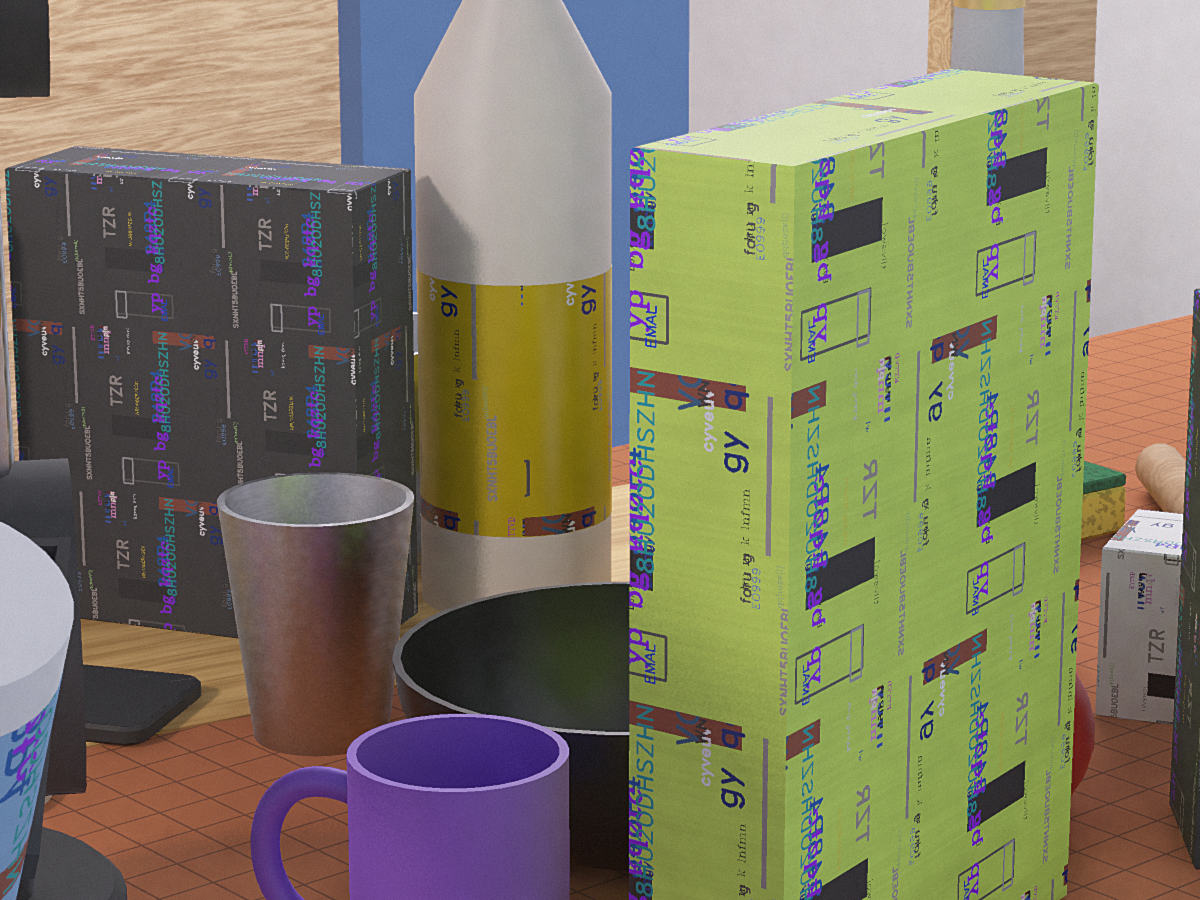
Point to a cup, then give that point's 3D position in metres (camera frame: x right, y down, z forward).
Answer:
(317,603), at (-0.111, 0.060, 1.265)

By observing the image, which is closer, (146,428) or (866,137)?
(866,137)

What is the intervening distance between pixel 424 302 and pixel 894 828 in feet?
1.565

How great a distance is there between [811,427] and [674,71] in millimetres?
2203

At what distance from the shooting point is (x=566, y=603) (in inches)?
50.15

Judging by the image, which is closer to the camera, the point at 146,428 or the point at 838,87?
the point at 146,428

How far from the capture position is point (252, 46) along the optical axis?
16.671 feet

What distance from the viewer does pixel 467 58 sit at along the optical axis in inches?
55.18

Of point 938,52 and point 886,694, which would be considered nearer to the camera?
point 886,694

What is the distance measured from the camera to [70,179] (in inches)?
55.21

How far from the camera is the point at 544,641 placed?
1.271 meters

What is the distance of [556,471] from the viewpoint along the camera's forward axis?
1438 millimetres

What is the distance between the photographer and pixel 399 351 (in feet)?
4.649

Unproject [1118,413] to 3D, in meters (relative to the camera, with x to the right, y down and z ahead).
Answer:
(0.292, -0.021, 1.817)

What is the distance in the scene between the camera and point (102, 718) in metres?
1.306

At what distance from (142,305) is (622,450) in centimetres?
40.2

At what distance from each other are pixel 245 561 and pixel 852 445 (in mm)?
368

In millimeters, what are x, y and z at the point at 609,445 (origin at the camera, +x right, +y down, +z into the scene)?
(4, -2, 1465)
